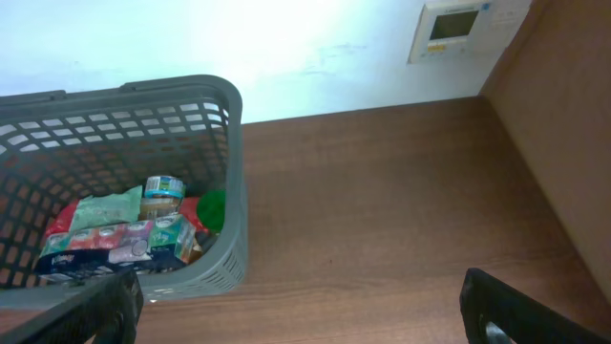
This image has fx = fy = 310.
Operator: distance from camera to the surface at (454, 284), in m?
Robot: It's 0.553 meters away.
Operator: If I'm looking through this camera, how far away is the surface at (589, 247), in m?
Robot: I'd estimate 0.553 meters.
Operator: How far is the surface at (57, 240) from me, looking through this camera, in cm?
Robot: Maybe 52.9 centimeters.
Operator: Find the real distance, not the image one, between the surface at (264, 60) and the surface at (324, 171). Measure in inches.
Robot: Looks like 10.4 inches.
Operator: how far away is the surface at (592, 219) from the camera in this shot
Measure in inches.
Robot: 21.3 inches from the camera.
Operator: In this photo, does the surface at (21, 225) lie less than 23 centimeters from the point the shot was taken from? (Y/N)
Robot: N
